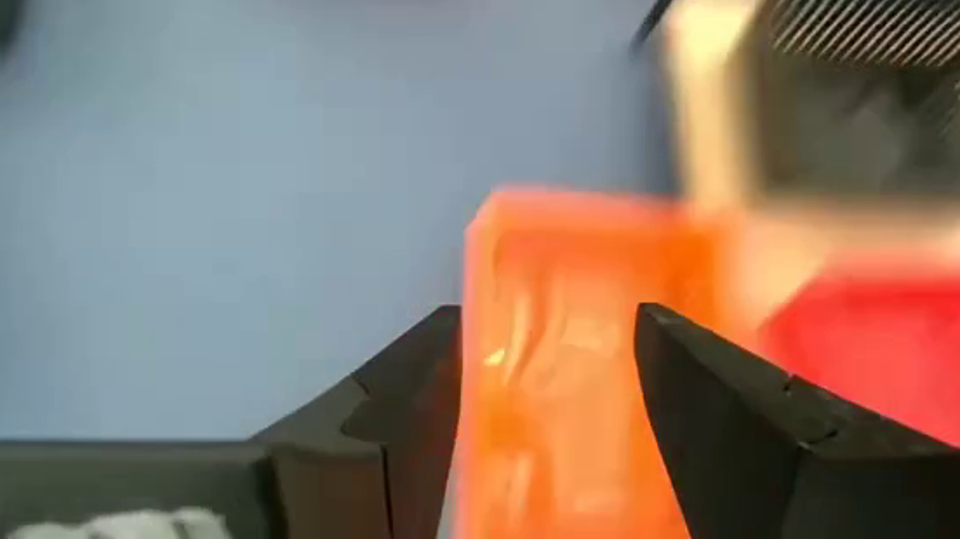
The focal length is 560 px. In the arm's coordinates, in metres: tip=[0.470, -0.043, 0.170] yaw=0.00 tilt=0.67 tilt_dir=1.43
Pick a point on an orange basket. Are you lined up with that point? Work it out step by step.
Orange basket: at (569, 331)
Spot straight below the gripper: (478, 369)
Error right in the image: about 0.045 m
Error up in the image: about 0.018 m
Image right, in the arm's axes = (cos(yaw), sin(yaw)) = (cos(0.00), sin(0.00)) = (1.000, 0.000)
Image up, in the arm's axes = (-sin(yaw), cos(yaw)) = (0.000, 1.000)
Move = error right * image right + error up * image up = 0.045 * (1.000, 0.000) + 0.018 * (0.000, 1.000) = (0.045, 0.018) m
New position = tip + move = (0.470, -0.043) + (0.045, 0.018) = (0.515, -0.025) m
Length of the move = sqrt(0.045^2 + 0.018^2) = 0.048 m
Lined up (within 0.02 m)? 0.048 >= 0.02, so no
